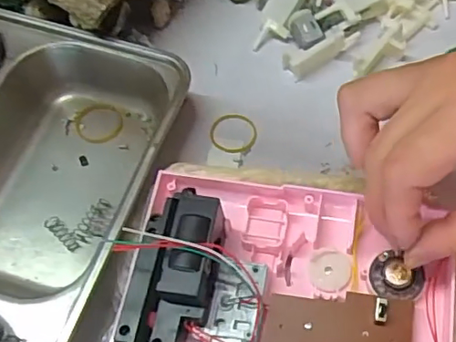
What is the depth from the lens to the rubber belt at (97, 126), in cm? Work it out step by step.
Opposite edges: (71, 122), (124, 122)
True size parallel to the image plane ≈ 3.4 cm
Size in the image = 124 - 71 = 53 px
Focal length ≈ 540 px
Distance = focal length · true size / size in the image = 540 · 3.4 / 53 = 34.6 cm
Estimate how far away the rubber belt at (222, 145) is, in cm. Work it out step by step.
Opposite edges: (209, 133), (257, 133)
True size parallel to the image plane ≈ 3.2 cm
Size in the image = 257 - 209 = 48 px
Distance = focal length · true size / size in the image = 540 · 3.2 / 48 = 36.0 cm
